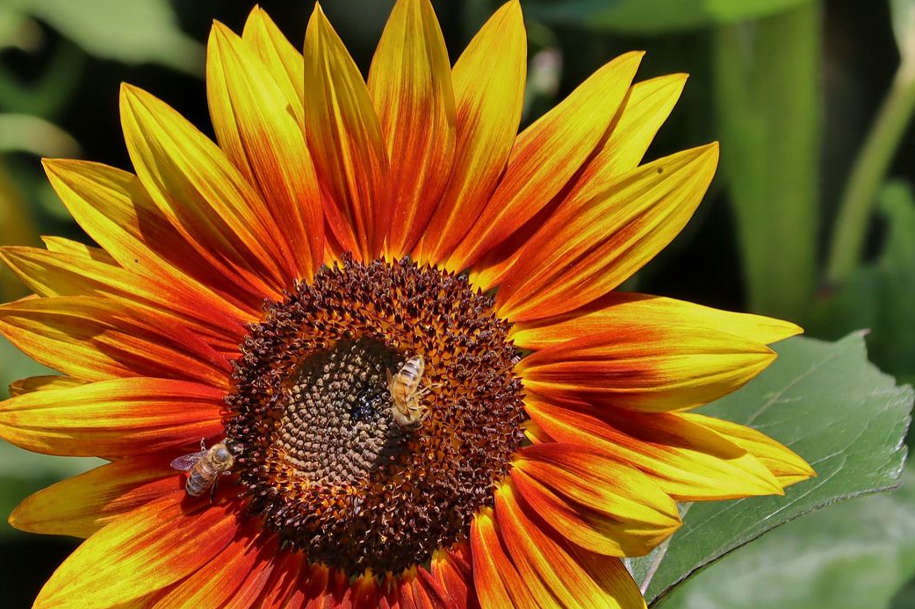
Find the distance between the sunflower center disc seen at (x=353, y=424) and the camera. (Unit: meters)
0.36 meters

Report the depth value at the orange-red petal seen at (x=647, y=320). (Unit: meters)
0.32 meters

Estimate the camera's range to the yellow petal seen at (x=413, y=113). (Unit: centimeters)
33 centimeters

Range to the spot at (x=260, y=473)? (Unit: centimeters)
36 centimeters

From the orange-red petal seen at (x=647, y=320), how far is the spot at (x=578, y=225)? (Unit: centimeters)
2 centimeters

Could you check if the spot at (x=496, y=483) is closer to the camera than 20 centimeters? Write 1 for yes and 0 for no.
0

